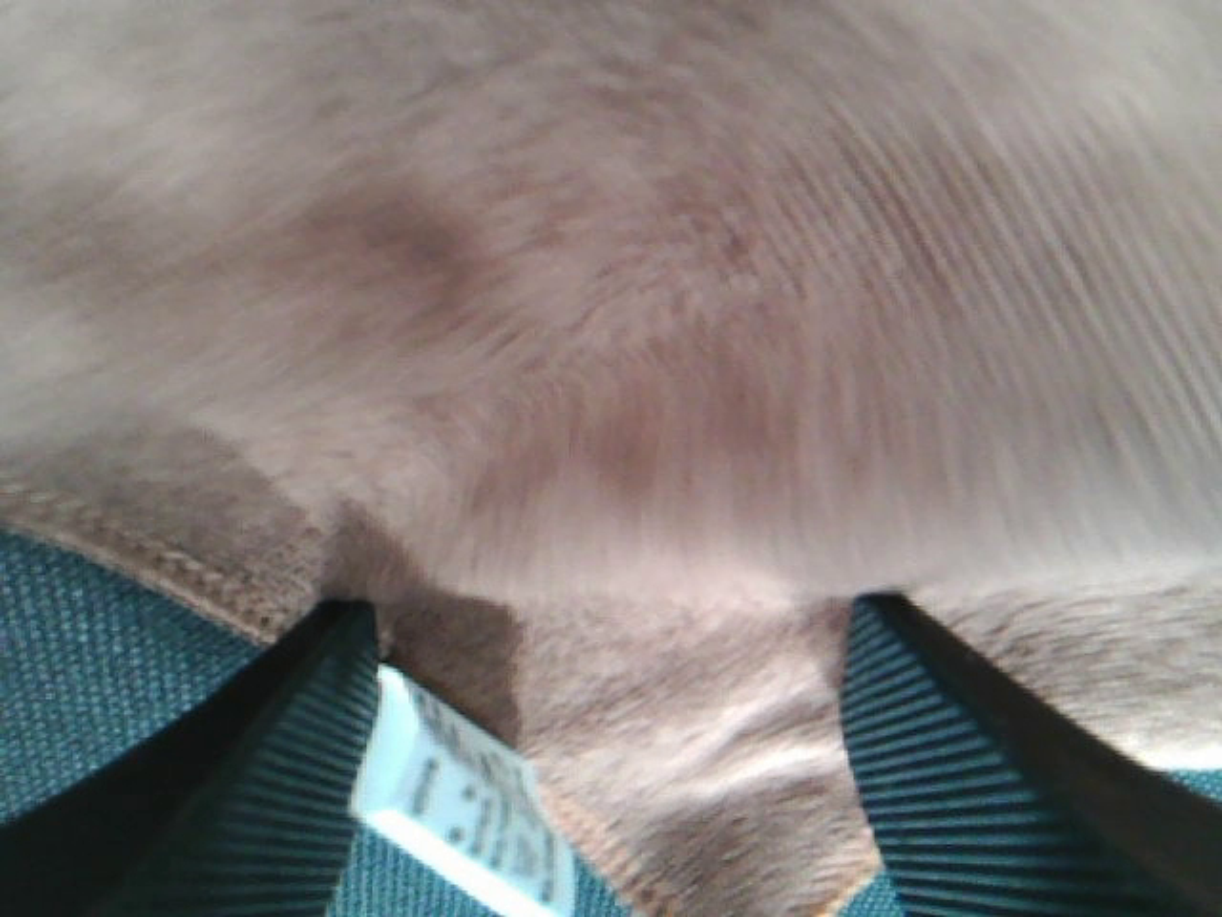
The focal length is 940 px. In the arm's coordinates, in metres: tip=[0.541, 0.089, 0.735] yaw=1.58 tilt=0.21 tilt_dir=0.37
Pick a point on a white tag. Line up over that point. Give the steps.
White tag: at (459, 803)
Going straight down, the gripper lands at: (604, 648)
Error right in the picture ~ -0.019 m
Error up in the picture ~ -0.007 m
Picture right, in the arm's axes = (cos(yaw), sin(yaw)) = (cos(1.58), sin(1.58)) = (-0.009, 1.000)
Picture up, in the arm's axes = (-sin(yaw), cos(yaw)) = (-1.000, -0.009)
Move = error right * picture right + error up * picture up = -0.019 * (-0.009, 1.000) + (-0.007) * (-1.000, -0.009) = (0.007, -0.019) m
Goal = tip + move = (0.541, 0.089) + (0.007, -0.019) = (0.548, 0.070) m
Length of the move = sqrt(0.007**2 + (-0.019)**2) = 0.02025 m
Lined up before the move (within 0.02 m)? 0.02025 >= 0.02, so no
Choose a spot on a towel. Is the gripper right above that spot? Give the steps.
Towel: at (632, 346)
Going straight down, the gripper lands at: (604, 648)
Error right in the picture ~ 0.002 m
Error up in the picture ~ 0.044 m
Picture right, in the arm's axes = (cos(yaw), sin(yaw)) = (cos(1.58), sin(1.58)) = (-0.009, 1.000)
Picture up, in the arm's axes = (-sin(yaw), cos(yaw)) = (-1.000, -0.009)
Move = error right * picture right + error up * picture up = 0.002 * (-0.009, 1.000) + 0.044 * (-1.000, -0.009) = (-0.044, 0.002) m
Goal = tip + move = (0.541, 0.089) + (-0.044, 0.002) = (0.497, 0.091) m
Length of the move = sqrt((-0.044)**2 + 0.002**2) = 0.044 m
Lined up (within 0.02 m)? 0.044 >= 0.02, so no
